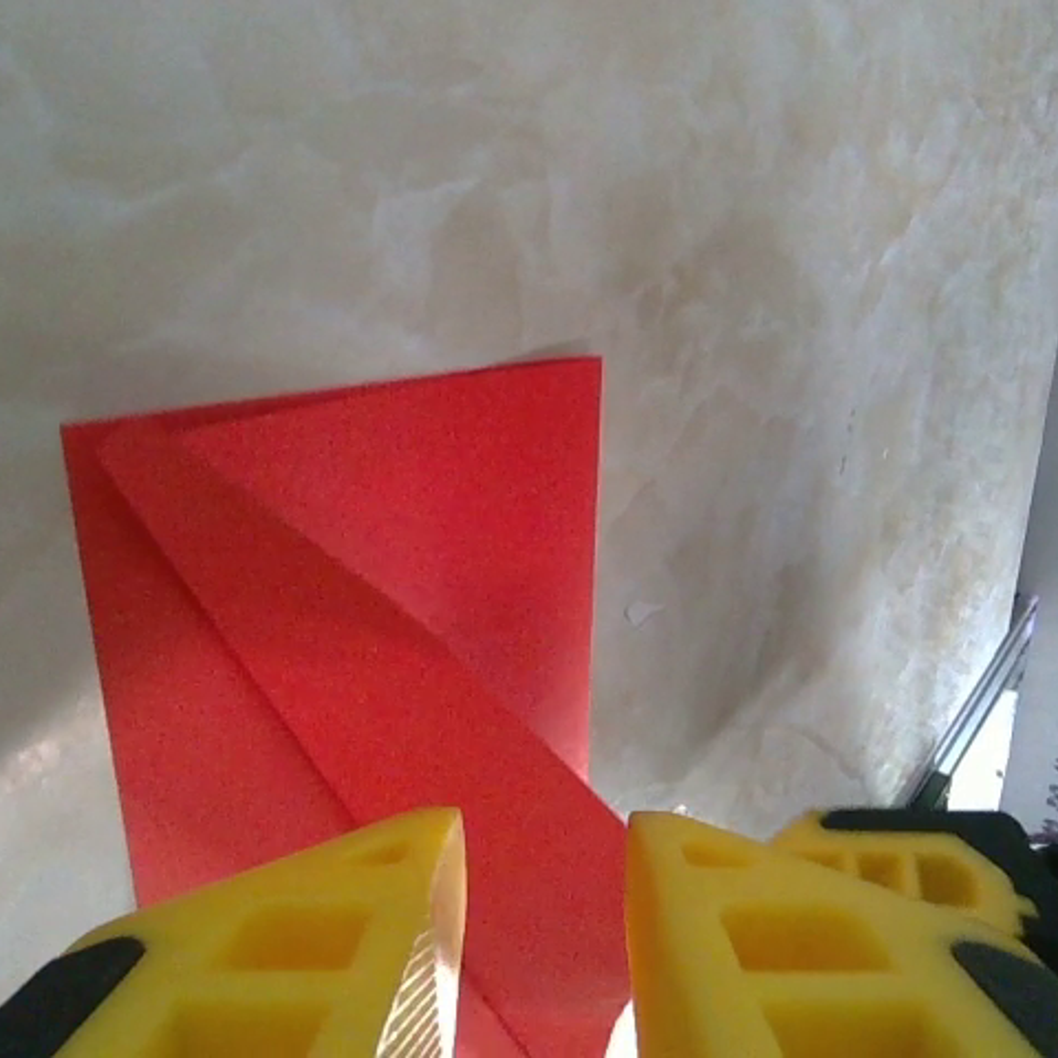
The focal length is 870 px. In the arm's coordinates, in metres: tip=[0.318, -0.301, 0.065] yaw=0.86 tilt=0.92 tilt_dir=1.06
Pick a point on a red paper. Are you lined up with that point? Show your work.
Red paper: at (340, 583)
Where the gripper would land if lowered straight down: (348, 754)
Error right in the picture ~ 0.002 m
Error up in the picture ~ 0.022 m
Picture right, in the arm's axes = (cos(yaw), sin(yaw)) = (cos(0.86), sin(0.86)) = (0.652, 0.758)
Picture up, in the arm's axes = (-sin(yaw), cos(yaw)) = (-0.758, 0.652)
Move = error right * picture right + error up * picture up = 0.002 * (0.652, 0.758) + 0.022 * (-0.758, 0.652) = (-0.015, 0.016) m
Target = tip + move = (0.318, -0.301) + (-0.015, 0.016) = (0.303, -0.285) m
Length of the move = sqrt((-0.015)**2 + 0.016**2) = 0.022 m
Lined up (within 0.02 m)? 0.022 >= 0.02, so no
